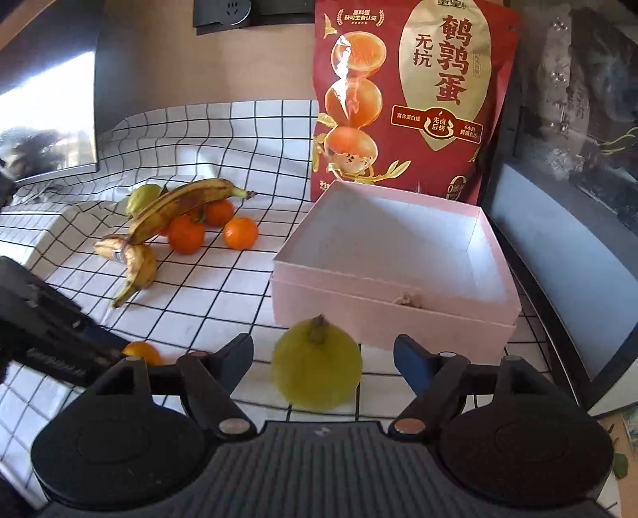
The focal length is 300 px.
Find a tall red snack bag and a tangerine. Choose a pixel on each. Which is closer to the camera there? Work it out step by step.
Tall red snack bag: pixel (410, 79), depth: about 29.9 cm
Tangerine: pixel (240, 231), depth: about 34.0 cm
Comparison: 29.9 < 34.0
Closer: tall red snack bag
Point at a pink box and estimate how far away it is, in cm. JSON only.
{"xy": [369, 245], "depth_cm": 36.7}
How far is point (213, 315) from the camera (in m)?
0.266
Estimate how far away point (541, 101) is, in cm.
27.2
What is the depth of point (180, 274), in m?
0.313
